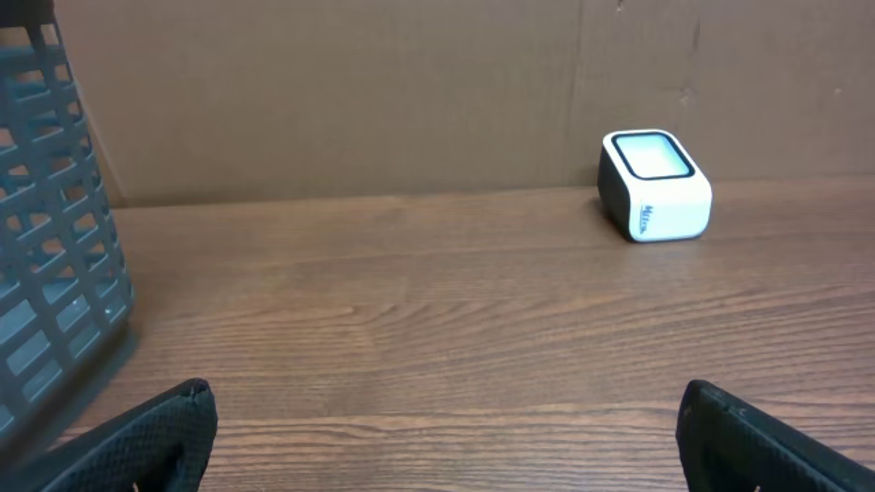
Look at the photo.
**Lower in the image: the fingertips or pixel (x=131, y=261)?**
the fingertips

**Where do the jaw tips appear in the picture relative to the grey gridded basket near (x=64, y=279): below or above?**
below

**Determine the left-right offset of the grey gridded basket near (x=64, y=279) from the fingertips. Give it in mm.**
235 mm to the left

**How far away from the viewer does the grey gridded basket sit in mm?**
276 mm

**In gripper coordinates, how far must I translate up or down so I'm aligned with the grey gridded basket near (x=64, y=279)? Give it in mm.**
67 mm down

